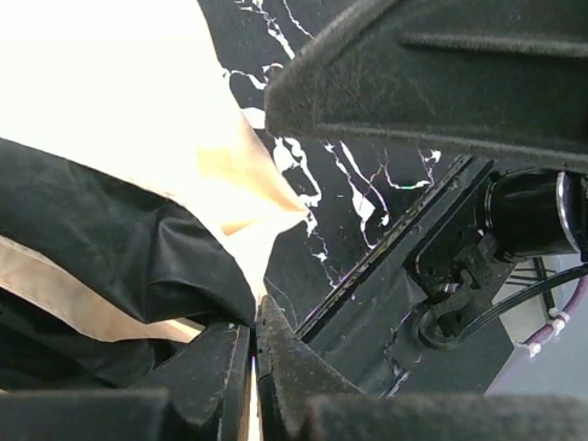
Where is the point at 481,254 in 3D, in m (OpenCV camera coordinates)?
(0.128, 0.024, 0.366)

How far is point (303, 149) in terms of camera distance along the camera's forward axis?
30.4 centimetres

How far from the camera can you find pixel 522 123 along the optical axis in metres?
0.121

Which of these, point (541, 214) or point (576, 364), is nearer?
point (541, 214)

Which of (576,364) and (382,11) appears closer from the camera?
(382,11)

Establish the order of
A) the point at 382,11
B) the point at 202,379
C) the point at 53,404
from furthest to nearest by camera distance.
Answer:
the point at 382,11, the point at 202,379, the point at 53,404

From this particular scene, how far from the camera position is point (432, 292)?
1.127 ft

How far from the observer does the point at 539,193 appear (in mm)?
345

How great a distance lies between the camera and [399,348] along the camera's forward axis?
32.6cm

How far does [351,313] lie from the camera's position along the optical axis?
309 millimetres

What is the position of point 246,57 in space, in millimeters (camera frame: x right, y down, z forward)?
(-26, -90, 291)

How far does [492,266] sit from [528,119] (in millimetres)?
275

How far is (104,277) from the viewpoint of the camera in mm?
117

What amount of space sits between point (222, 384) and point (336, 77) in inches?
2.87

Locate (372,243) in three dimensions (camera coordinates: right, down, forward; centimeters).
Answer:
(4.8, 1.4, 32.5)

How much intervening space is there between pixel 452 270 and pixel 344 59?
0.263 metres

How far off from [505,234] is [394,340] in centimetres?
11.3

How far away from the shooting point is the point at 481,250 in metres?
0.368

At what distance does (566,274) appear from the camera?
1.099 ft

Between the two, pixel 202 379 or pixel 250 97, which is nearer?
pixel 202 379

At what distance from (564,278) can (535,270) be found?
7.8 cm

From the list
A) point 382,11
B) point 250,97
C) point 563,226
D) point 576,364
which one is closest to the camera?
point 382,11
